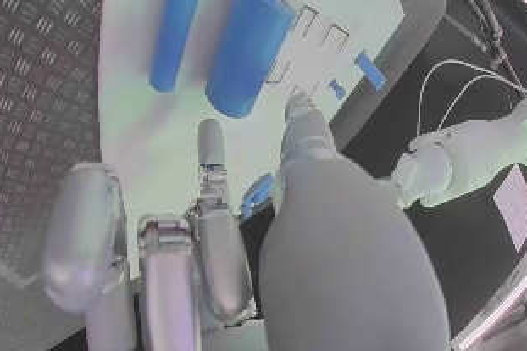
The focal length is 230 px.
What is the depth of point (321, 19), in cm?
14.5
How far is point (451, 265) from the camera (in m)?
0.838
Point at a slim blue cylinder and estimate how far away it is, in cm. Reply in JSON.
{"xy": [258, 24], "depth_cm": 9.9}
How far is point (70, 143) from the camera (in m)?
0.102
